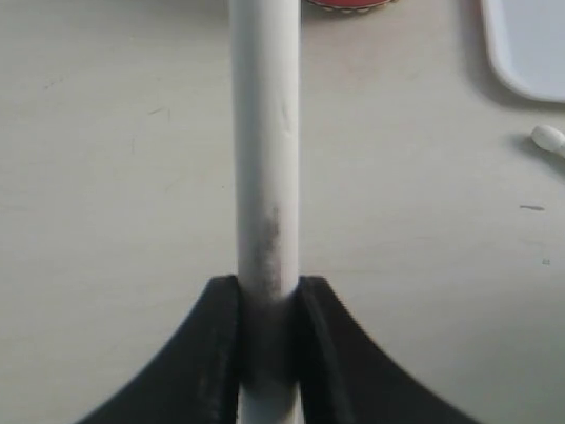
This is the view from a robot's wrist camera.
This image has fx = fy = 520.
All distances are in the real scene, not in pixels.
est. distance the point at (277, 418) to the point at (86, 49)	31 cm
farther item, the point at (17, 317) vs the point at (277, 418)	the point at (17, 317)
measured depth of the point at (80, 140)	32 cm
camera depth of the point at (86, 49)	34 cm
